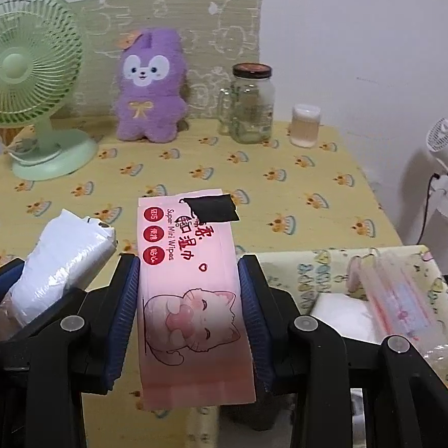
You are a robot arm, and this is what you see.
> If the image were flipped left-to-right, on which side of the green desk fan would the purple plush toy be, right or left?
left
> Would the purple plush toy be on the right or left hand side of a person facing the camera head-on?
right
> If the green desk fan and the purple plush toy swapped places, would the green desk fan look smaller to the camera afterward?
yes
